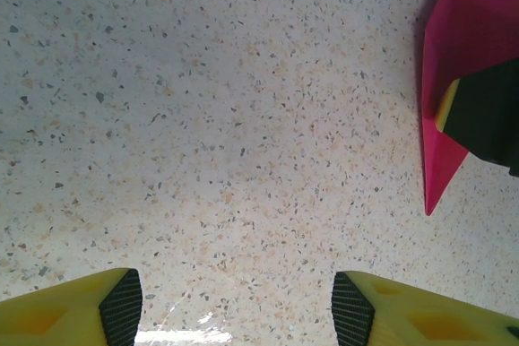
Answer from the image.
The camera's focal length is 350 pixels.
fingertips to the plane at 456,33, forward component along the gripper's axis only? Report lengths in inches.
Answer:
Around 7.8 inches forward.
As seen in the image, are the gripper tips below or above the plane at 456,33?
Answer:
The gripper tips appear below the plane at 456,33 in the image.
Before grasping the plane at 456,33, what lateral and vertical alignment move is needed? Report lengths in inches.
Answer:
It needs 6.2 inches right and 1.6 inches up.
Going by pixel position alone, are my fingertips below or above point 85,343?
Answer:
The fingertips appear above point 85,343 in the photo.
